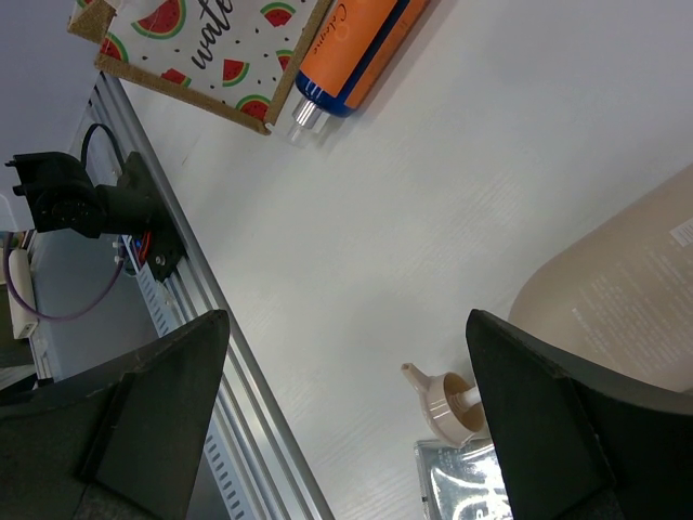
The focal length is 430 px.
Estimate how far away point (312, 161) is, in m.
0.402
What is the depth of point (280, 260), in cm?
42.3
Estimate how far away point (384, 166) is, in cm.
35.1
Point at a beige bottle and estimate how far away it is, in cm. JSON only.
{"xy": [629, 291], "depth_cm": 19.4}
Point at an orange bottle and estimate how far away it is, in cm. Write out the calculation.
Position in the image: (364, 44)
Edge pixels: (318, 32), (380, 74)
Apparent size = √((380 − 318)² + (74 − 32)²) = 75 px
True size ≈ 5.7 cm
Distance = focal length × true size / apparent size = 430 × 5.7 / 75 = 32.7 cm
